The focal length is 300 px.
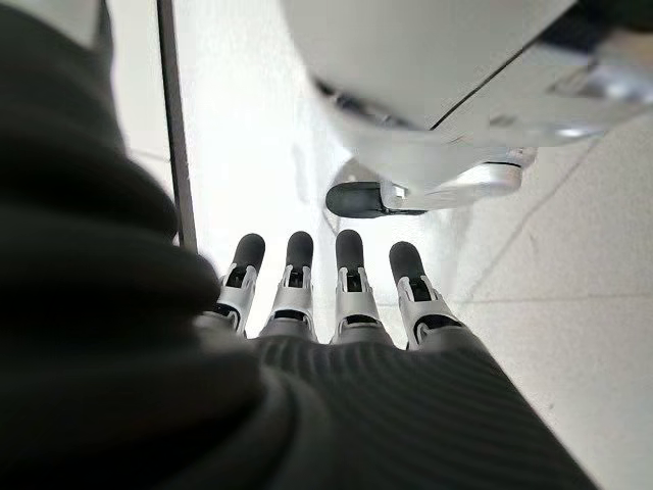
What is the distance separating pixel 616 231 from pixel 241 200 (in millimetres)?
634

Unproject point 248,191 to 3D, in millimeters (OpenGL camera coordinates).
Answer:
(-102, 112, -603)

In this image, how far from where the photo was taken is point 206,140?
0.612 meters

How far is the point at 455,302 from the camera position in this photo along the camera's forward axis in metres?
0.538

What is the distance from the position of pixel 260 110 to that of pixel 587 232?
0.596 m

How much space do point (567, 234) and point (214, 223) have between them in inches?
24.46

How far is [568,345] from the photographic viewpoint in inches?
19.39

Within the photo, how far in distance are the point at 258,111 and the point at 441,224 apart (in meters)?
0.402

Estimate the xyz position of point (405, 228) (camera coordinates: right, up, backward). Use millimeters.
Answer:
(193, 36, -550)

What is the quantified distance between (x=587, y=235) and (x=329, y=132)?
0.457m

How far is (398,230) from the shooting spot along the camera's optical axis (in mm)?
554

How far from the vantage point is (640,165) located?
17.66 inches

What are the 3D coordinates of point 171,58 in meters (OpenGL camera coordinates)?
(-0.229, 0.340, -0.544)

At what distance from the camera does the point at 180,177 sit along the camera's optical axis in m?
0.547

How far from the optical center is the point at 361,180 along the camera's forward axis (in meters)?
0.557

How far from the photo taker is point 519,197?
0.499 m

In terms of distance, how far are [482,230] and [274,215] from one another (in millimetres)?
371

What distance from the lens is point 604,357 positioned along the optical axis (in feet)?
1.569
